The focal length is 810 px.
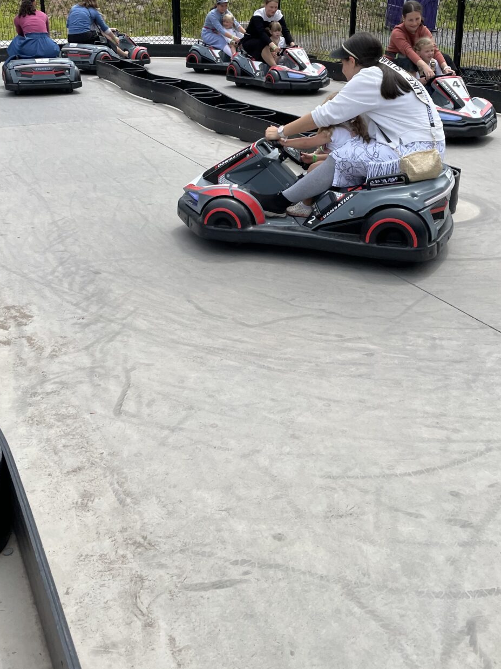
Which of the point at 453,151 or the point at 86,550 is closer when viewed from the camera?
the point at 86,550

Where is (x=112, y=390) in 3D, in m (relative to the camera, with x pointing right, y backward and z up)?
(-0.54, -3.22, -0.22)

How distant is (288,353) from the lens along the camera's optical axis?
11.6 ft

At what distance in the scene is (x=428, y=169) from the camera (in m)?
4.38

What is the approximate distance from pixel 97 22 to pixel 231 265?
939 cm

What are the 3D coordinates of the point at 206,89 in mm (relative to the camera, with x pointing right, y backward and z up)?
(-513, -9314, 2846)

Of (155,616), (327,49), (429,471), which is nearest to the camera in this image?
(155,616)

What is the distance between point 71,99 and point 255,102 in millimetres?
2348

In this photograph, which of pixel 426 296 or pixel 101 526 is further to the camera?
pixel 426 296

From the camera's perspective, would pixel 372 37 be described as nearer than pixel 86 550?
No

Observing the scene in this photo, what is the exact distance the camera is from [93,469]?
2723 millimetres

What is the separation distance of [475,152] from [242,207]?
146 inches

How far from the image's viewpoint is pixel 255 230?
15.1 feet

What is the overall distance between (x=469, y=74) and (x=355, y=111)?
284 inches

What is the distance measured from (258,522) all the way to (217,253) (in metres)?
2.53

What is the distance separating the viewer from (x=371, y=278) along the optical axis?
14.4 ft

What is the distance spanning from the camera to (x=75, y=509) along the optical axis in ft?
8.34

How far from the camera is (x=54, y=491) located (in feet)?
8.62

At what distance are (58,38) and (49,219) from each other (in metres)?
14.1

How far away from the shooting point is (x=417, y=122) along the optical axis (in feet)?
14.5

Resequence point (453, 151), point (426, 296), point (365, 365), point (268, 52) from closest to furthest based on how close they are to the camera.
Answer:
point (365, 365) → point (426, 296) → point (453, 151) → point (268, 52)

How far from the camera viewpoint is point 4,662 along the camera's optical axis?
204 centimetres

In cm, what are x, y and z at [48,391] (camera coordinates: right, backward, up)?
(-80, -324, -22)
